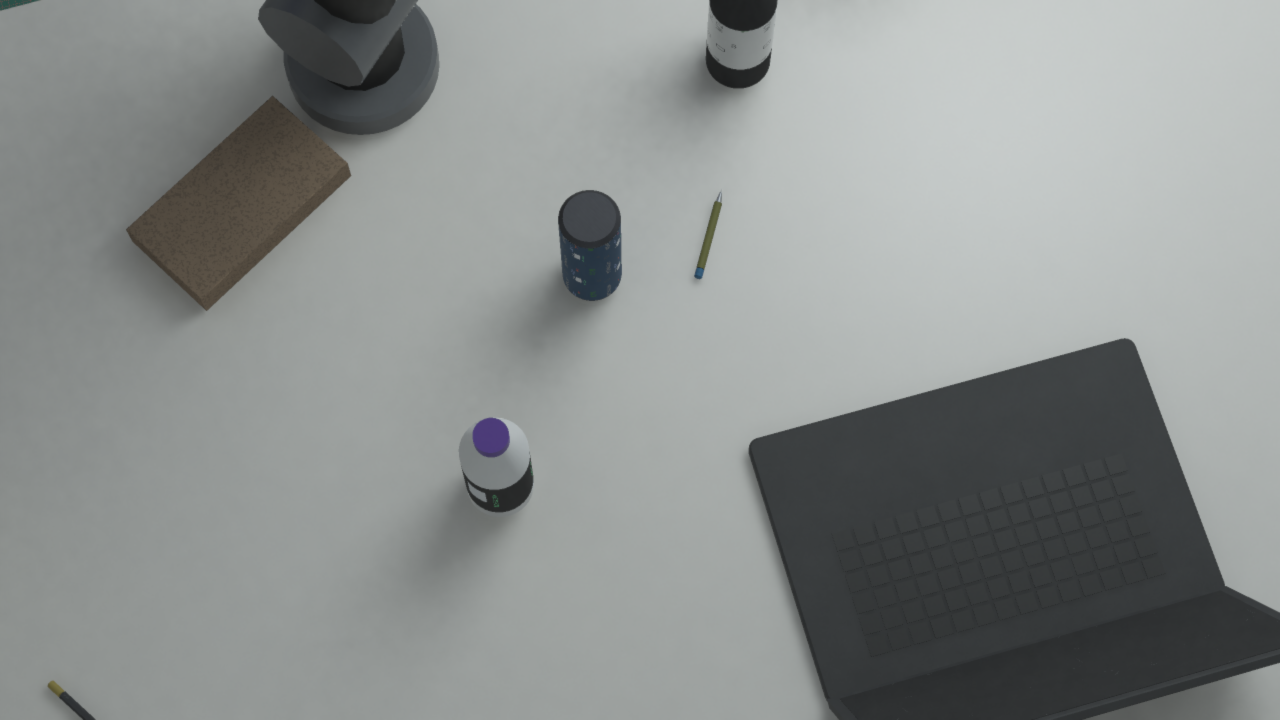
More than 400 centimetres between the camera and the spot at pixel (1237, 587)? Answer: no
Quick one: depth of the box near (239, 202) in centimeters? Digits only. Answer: 209
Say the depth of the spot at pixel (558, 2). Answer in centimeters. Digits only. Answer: 219
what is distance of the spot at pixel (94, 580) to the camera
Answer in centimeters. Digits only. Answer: 200
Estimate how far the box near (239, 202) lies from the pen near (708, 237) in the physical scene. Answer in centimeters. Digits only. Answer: 42
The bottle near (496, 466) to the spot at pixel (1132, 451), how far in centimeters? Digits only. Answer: 56
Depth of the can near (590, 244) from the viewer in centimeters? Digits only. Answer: 196
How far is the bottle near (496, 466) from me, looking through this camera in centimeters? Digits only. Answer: 191
